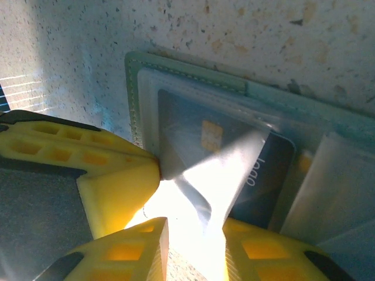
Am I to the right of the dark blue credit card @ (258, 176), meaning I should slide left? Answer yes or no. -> no
